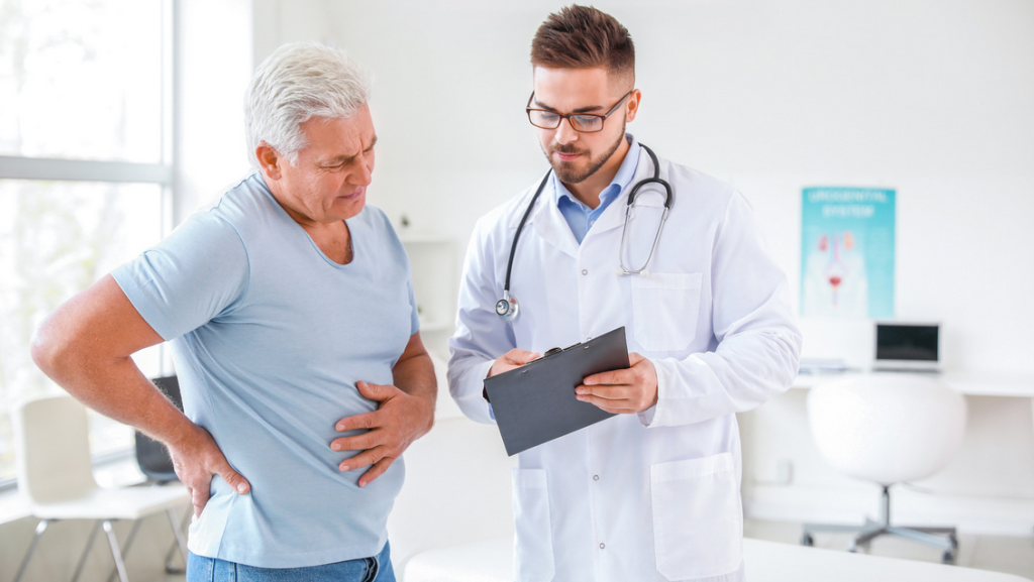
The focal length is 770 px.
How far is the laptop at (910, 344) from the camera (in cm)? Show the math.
Edge pixels: (874, 347), (940, 347)
Actual size ~ 32.4 cm
Size in the image = 940 - 874 = 66 px
Distance = focal length * actual size / size in the image = 770 * 32.4 / 66 = 378.0 cm
